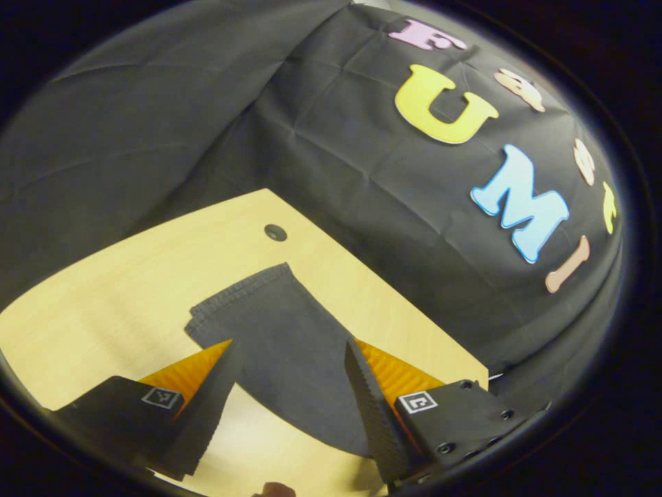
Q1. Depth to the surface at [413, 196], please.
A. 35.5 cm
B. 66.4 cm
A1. B

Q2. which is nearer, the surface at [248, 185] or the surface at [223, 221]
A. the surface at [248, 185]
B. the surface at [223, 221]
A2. B

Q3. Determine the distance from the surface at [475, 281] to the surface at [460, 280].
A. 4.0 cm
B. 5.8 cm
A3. B

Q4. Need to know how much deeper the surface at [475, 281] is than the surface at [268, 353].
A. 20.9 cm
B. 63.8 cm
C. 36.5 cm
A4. C

